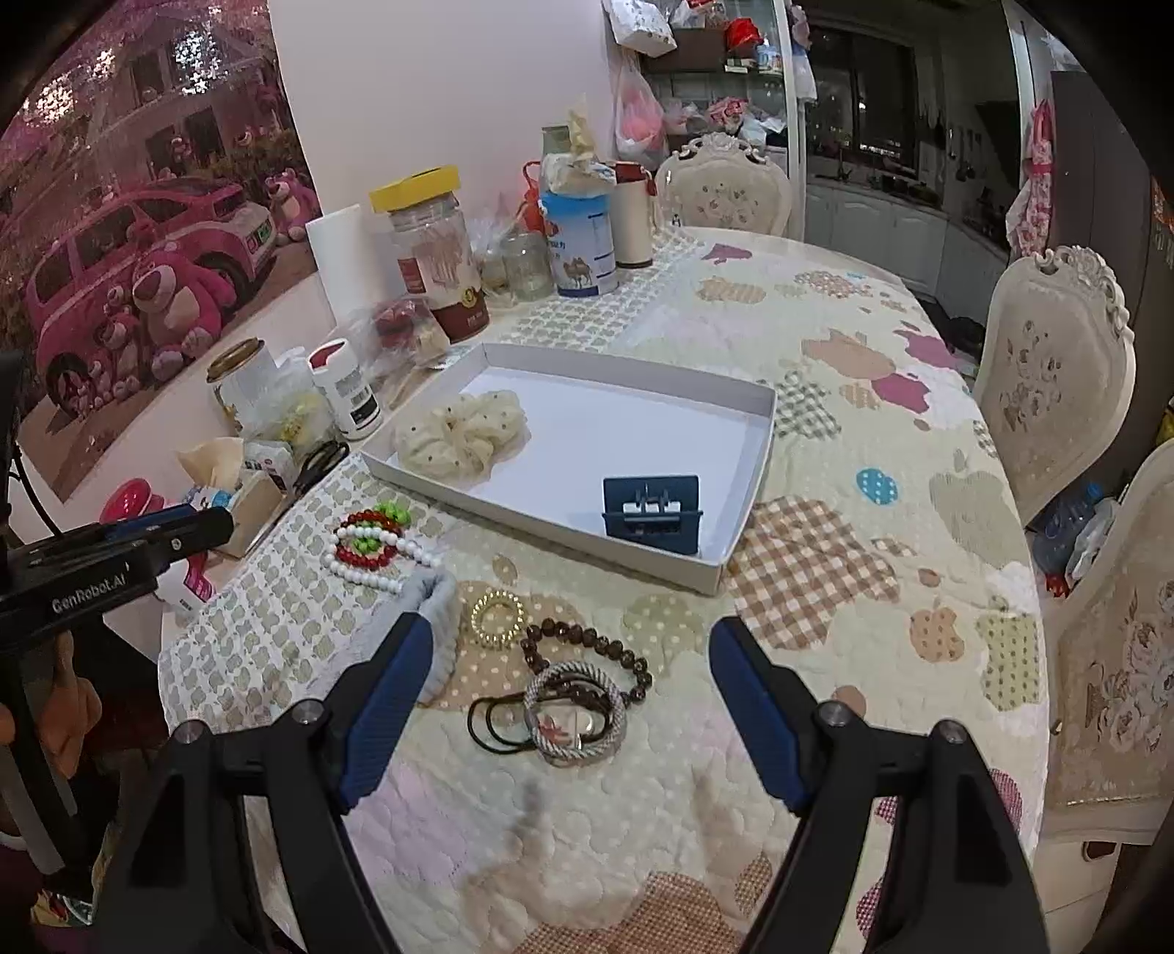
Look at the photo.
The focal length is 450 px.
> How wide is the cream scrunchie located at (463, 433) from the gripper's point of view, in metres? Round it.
0.12 metres
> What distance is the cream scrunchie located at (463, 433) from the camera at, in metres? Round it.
0.38 metres
